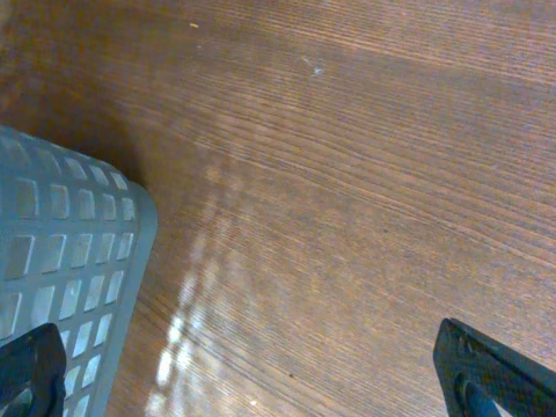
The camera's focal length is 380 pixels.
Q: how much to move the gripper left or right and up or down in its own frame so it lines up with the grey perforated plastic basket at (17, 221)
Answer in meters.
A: left by 0.12 m / down by 0.02 m
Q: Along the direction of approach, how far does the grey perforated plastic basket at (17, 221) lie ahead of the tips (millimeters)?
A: 103 mm
